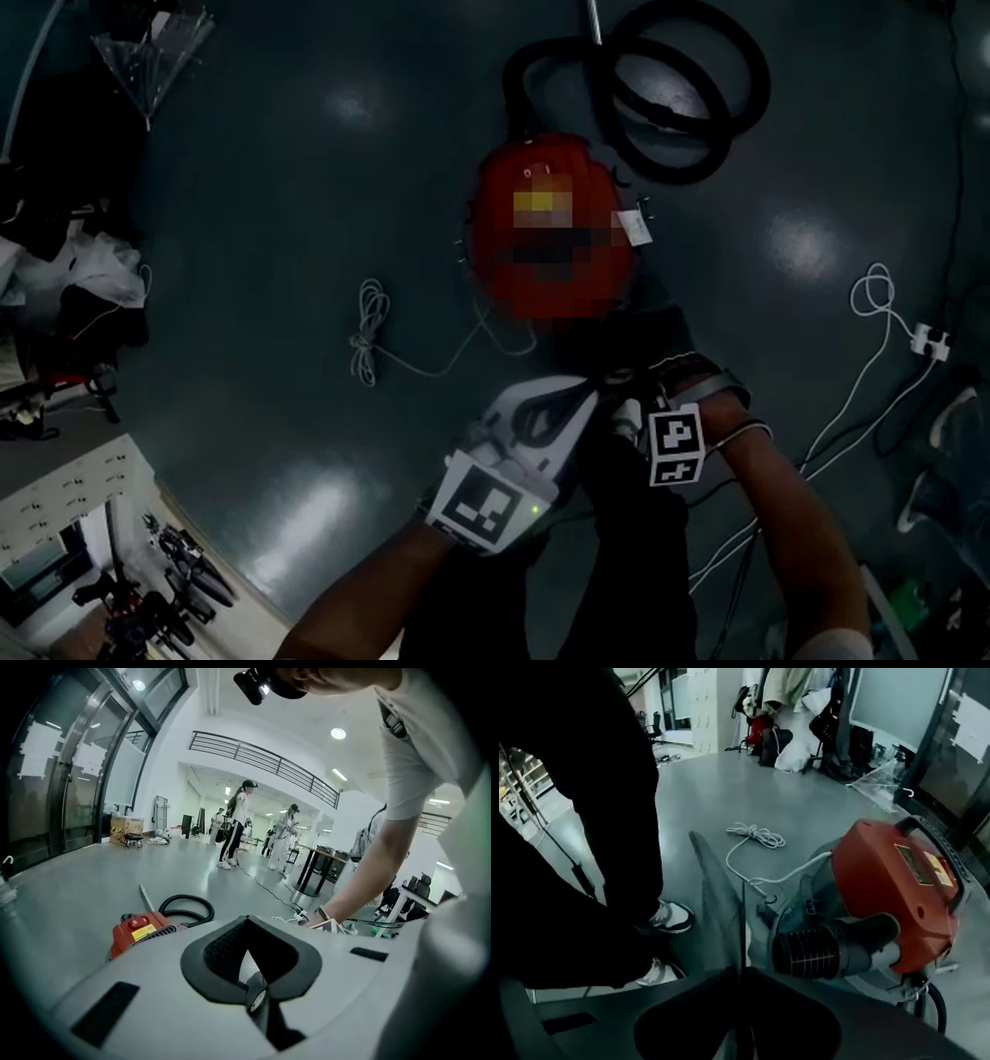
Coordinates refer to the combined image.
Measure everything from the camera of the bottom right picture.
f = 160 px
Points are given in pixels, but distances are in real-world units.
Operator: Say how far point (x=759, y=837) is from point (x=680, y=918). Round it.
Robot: Roughly 54 cm.
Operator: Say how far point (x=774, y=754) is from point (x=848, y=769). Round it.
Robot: Roughly 82 cm.
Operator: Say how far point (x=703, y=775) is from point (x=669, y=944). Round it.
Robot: Roughly 149 cm.
